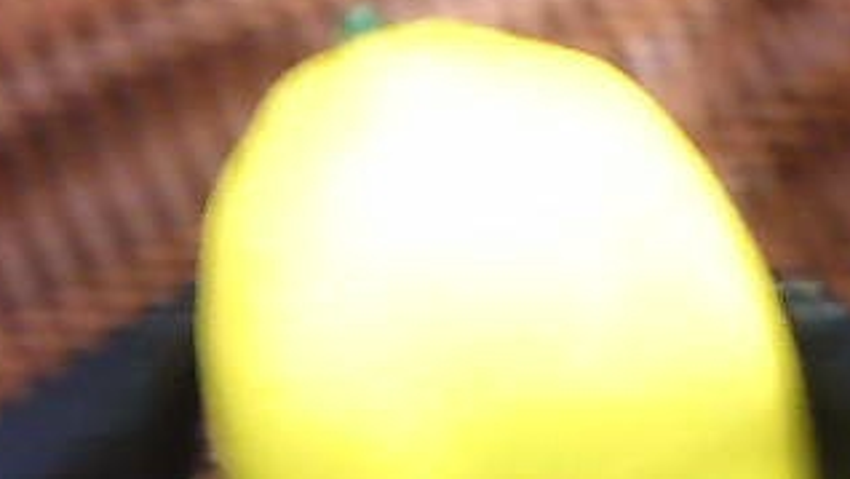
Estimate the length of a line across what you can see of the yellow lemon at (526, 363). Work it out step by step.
Actual size ≈ 5.3 cm
Opposite edges: (201, 363), (797, 363)
Size in the image = 797 - 201 = 596 px
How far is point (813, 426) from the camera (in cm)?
11.5
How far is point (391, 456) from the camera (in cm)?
9.6
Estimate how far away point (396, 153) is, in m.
0.10
